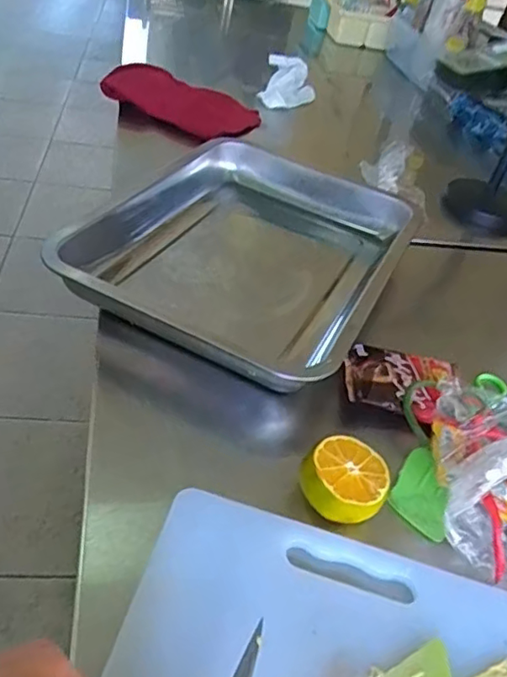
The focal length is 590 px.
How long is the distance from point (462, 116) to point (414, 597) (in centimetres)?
101.6

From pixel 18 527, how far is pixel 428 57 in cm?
141.2

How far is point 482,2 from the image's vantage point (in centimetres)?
128.1

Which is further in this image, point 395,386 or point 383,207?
point 383,207

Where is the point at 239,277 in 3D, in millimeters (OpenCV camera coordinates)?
(-14, -61, 588)

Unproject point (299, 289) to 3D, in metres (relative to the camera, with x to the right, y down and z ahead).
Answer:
(0.046, -0.049, 0.590)

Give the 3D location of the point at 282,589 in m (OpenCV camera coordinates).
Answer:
(0.016, 0.140, 0.336)

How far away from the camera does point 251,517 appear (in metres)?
0.368

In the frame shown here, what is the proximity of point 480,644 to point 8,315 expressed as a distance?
159.5cm

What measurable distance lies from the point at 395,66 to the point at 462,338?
2.904ft

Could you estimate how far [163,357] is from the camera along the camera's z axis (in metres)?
0.503

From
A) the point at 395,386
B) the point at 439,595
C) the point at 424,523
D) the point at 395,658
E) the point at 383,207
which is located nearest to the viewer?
the point at 395,658

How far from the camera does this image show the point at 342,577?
0.357 m

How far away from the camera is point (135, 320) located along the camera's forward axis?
0.475 meters

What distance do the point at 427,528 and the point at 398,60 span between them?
1.398 m

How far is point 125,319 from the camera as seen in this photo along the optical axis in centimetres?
48.6

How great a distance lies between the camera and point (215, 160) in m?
0.711

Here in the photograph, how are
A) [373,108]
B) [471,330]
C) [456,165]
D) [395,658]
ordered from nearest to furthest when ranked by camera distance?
[395,658], [471,330], [456,165], [373,108]

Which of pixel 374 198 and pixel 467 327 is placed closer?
pixel 374 198

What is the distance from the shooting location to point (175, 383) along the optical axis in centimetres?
52.0

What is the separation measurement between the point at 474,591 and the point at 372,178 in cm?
54.9

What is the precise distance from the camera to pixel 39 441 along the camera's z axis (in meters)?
1.376

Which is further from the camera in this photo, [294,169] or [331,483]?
[294,169]
